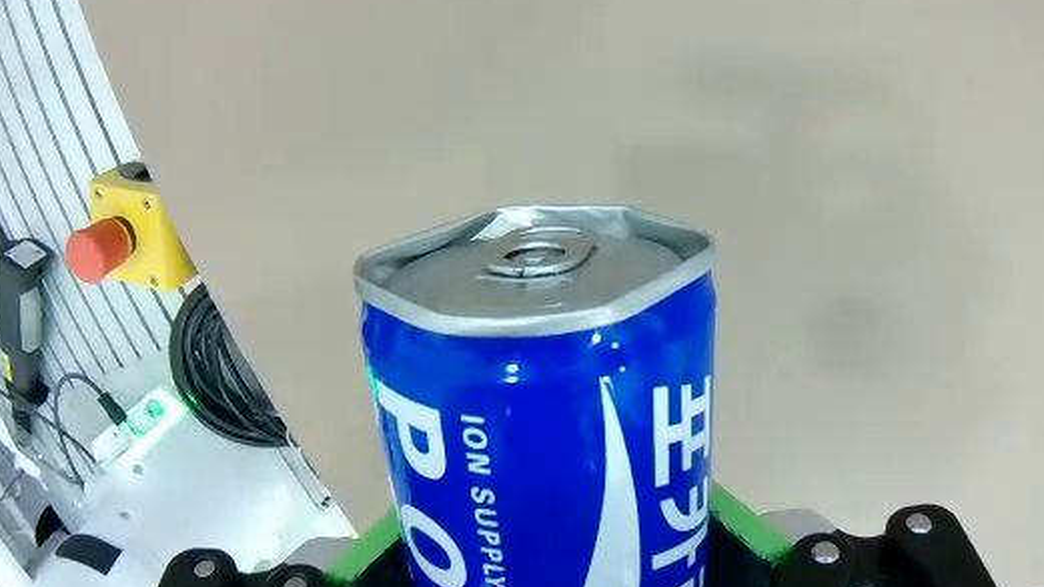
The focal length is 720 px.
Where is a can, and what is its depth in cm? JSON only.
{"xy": [540, 337], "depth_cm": 8.0}
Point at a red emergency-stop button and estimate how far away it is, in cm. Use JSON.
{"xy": [99, 247], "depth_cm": 39.8}
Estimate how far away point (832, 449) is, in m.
0.33
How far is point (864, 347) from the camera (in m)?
0.31
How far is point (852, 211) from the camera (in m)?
0.29
